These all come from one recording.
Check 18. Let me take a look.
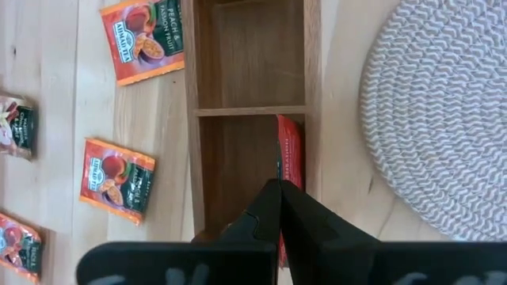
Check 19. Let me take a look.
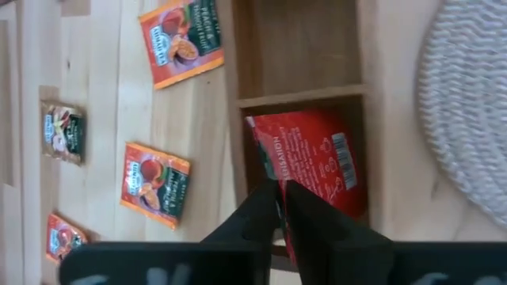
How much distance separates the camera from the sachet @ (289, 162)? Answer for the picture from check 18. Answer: The camera sees the sachet @ (289, 162) at a depth of 0.128 m.
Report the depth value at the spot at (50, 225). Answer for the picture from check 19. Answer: The spot at (50, 225) appears at a camera distance of 0.306 m.
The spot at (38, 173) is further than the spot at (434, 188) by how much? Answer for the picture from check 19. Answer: Taking the spot at (434, 188) as the reference, the spot at (38, 173) is farther away by 0.163 m.
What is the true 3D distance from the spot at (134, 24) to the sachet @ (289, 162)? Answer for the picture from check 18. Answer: The vector from the spot at (134, 24) to the sachet @ (289, 162) has a length of 0.176 m.
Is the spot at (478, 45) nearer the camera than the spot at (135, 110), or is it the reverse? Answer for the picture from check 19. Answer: Checking the spot at (478, 45) against the spot at (135, 110), the one with less depth is the spot at (478, 45).
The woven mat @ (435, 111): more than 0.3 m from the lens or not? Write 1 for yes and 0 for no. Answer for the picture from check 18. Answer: 0
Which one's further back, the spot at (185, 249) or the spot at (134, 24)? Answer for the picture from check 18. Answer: For the spot at (185, 249) versus the spot at (134, 24), the deeper object is the spot at (134, 24).
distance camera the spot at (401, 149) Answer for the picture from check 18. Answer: By my estimate, the spot at (401, 149) is 0.166 m from the camera.
